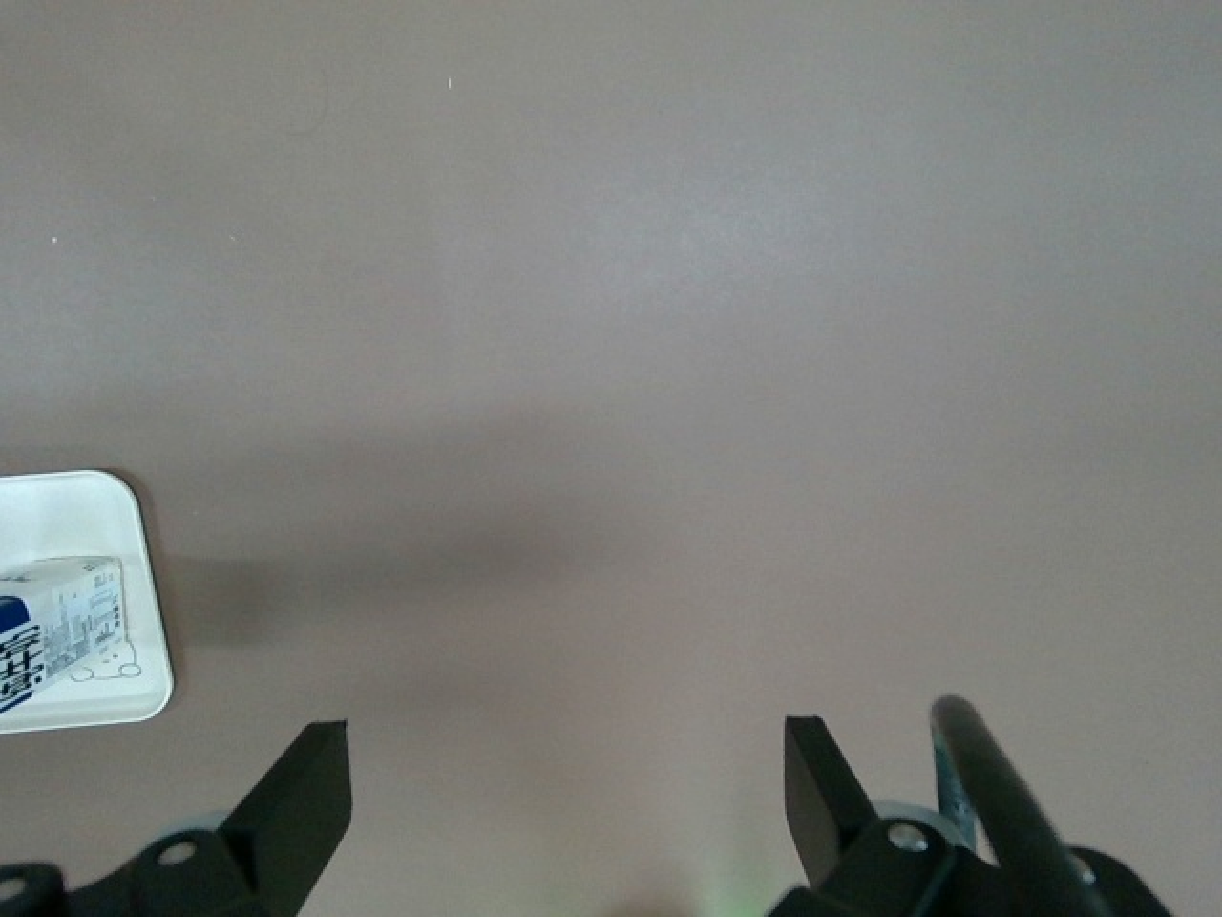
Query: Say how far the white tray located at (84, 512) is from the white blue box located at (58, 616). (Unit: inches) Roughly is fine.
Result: I get 4 inches.
